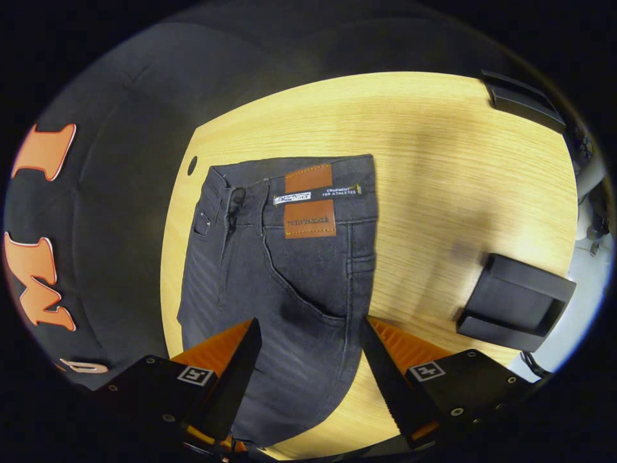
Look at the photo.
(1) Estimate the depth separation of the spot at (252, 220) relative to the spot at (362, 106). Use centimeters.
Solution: 6.2cm
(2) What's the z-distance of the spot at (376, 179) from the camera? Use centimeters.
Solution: 14.7cm
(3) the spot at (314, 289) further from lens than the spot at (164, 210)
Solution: no
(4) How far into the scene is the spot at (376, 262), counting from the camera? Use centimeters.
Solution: 14.1cm
